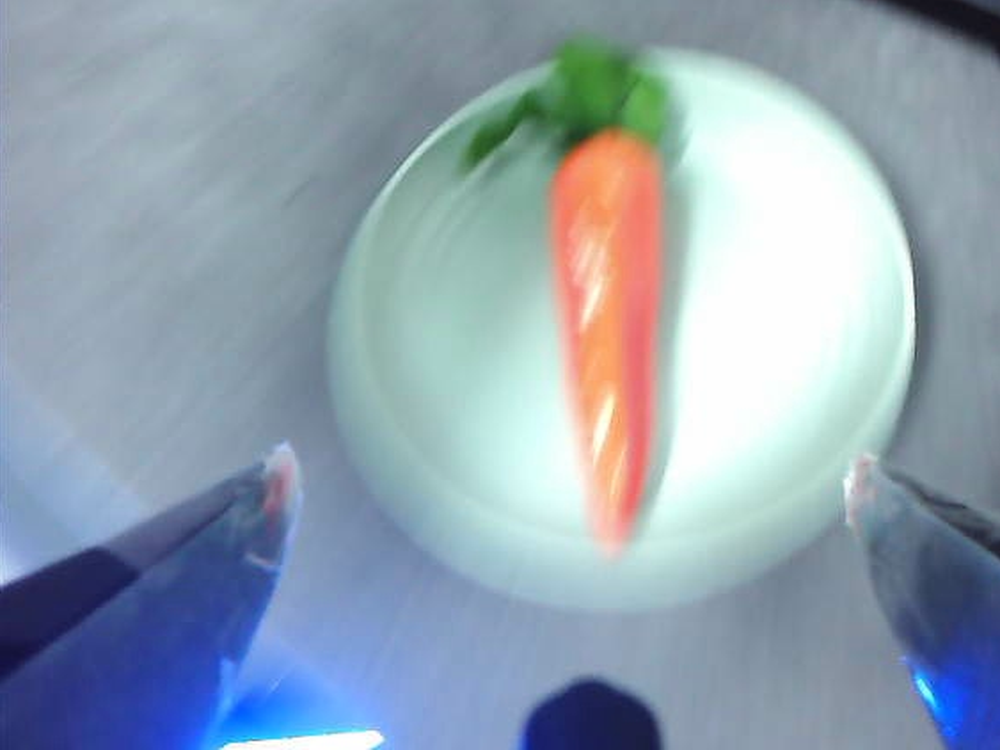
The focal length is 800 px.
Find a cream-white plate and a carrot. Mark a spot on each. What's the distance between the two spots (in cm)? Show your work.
Cream-white plate: at (787, 271), depth ~ 29.0 cm
Carrot: at (606, 109), depth ~ 28.7 cm
Gap across the image ~ 8.8 cm
Depth gap = 29.0 - 28.7 = 0.3 cm
Total distance = sqrt(gap across the image**2 + depth gap**2) = sqrt(8.8**2 + 0.3**2) = 8.8 cm
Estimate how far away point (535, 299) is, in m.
0.306
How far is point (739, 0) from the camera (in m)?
0.332
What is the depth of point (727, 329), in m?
0.288
